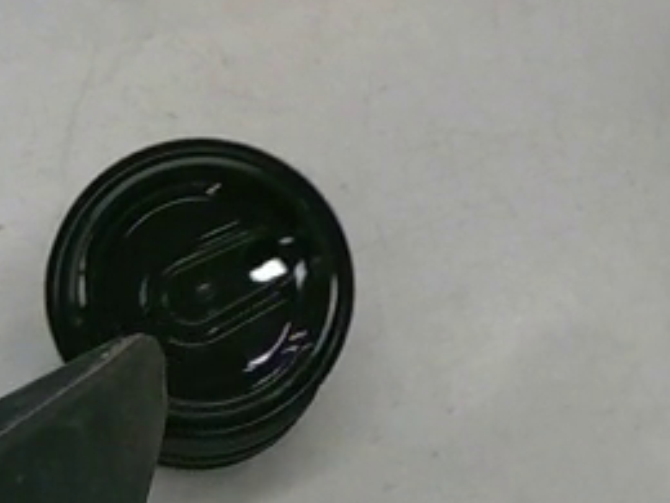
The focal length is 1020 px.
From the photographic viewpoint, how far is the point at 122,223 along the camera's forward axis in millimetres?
309

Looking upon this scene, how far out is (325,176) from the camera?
45.1 centimetres

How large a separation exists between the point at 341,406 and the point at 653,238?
0.182 metres

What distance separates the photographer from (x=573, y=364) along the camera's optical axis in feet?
1.447

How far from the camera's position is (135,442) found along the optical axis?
0.143 m

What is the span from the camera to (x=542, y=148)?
1.600ft

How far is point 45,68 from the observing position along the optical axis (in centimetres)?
43.9

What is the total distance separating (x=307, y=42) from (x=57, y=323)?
22.3 cm

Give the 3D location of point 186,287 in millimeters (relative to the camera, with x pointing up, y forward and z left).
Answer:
(-11, 321, 45)

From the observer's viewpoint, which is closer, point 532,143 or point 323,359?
point 323,359

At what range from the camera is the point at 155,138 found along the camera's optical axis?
43.8 centimetres

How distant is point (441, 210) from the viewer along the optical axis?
45.8 centimetres

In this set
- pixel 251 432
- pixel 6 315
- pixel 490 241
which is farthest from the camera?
pixel 490 241

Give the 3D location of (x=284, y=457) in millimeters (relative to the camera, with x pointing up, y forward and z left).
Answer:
(-79, 393, 18)

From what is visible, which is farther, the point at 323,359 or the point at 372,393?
the point at 372,393

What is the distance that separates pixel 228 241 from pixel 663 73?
31.0 cm

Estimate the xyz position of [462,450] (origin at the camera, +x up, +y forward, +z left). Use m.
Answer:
(-0.081, 0.412, -0.052)

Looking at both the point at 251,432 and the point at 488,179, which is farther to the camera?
the point at 488,179

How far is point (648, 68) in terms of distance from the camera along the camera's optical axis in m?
0.528

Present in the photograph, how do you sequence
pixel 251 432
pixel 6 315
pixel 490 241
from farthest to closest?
pixel 490 241 > pixel 6 315 > pixel 251 432

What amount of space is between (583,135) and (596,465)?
0.167 m

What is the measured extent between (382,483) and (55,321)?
0.155 m

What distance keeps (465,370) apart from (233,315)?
139 mm
